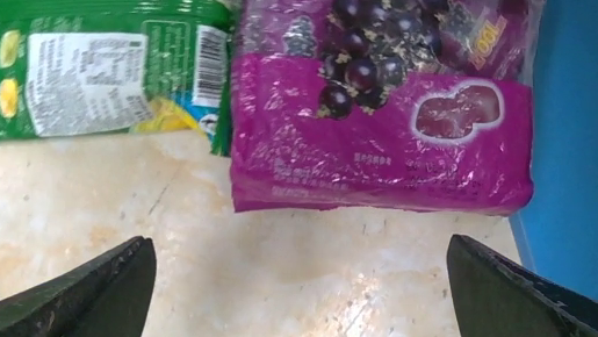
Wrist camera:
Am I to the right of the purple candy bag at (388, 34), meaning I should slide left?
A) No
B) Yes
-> A) No
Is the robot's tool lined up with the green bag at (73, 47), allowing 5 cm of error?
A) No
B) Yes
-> A) No
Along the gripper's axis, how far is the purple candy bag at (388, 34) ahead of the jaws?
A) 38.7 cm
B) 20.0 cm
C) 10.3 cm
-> C) 10.3 cm
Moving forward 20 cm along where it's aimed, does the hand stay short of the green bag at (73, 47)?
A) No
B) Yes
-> A) No
